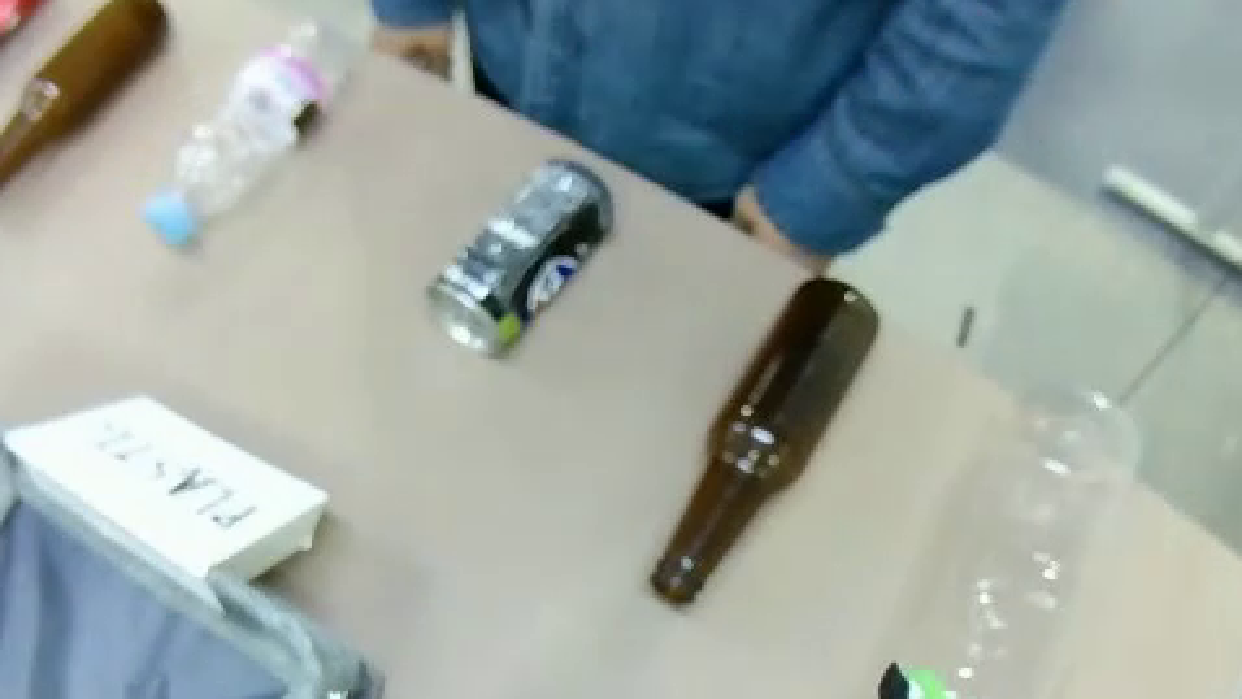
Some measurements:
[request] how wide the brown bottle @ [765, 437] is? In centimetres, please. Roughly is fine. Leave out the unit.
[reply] 5
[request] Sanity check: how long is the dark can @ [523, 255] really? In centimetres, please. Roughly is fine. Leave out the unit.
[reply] 12
